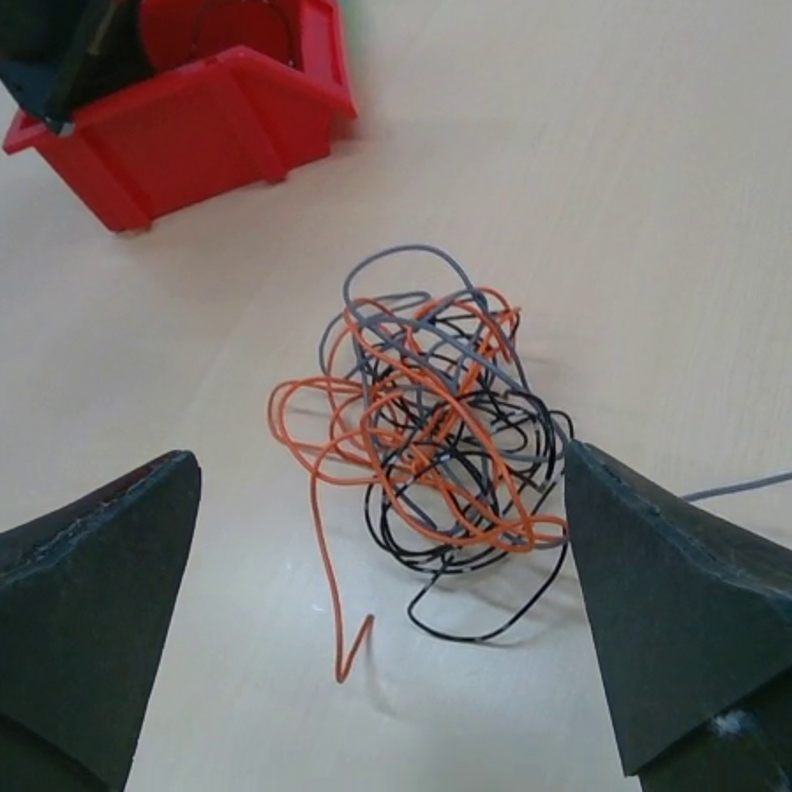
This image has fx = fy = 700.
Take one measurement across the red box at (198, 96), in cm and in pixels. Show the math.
Real size: about 18.4 cm
Edge pixels: (57, 170), (338, 23)
Apparent size = sqrt((338 - 57)^2 + (170 - 23)^2) = 317 px
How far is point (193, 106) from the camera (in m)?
0.359
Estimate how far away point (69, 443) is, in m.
0.336
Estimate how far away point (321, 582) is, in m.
0.255
